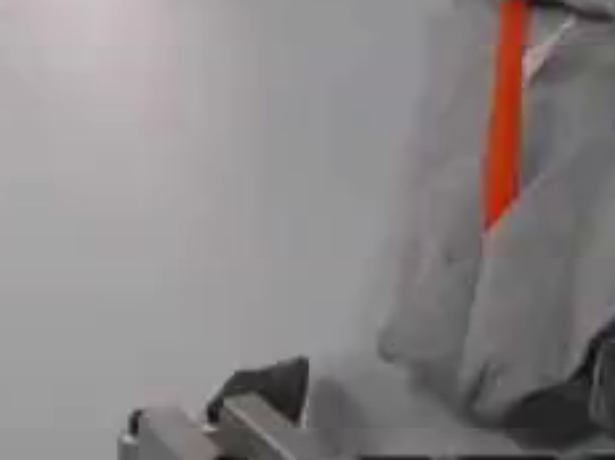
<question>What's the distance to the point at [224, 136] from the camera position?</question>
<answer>Approx. 33.2 cm.</answer>
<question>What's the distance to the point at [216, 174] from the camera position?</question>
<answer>Approx. 31.6 cm.</answer>
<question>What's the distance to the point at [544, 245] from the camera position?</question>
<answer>Approx. 22.7 cm.</answer>
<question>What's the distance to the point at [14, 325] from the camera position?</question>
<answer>Approx. 27.7 cm.</answer>
